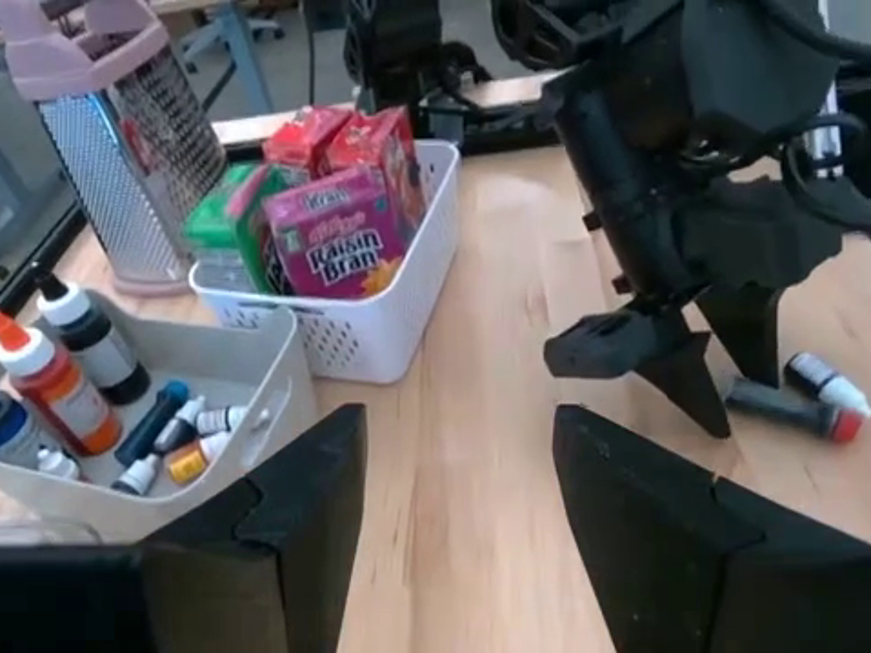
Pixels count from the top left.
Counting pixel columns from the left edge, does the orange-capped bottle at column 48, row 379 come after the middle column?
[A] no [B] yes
A
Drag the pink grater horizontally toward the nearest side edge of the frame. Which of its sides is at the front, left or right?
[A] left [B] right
A
